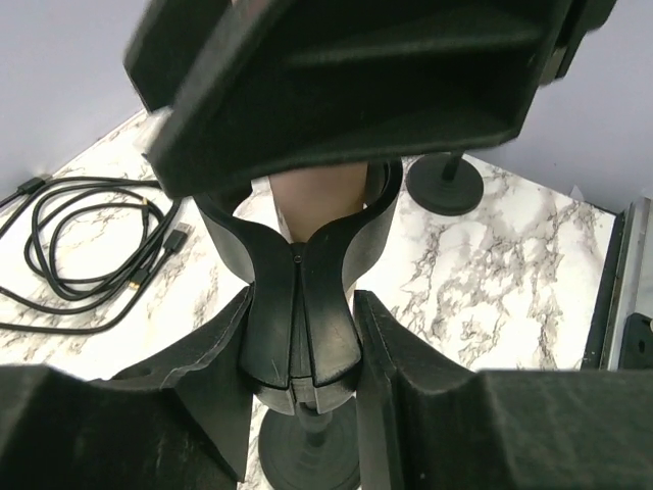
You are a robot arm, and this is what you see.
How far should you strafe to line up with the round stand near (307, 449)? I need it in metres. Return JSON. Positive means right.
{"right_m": -0.014}
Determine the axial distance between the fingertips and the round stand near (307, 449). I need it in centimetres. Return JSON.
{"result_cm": 1.4}
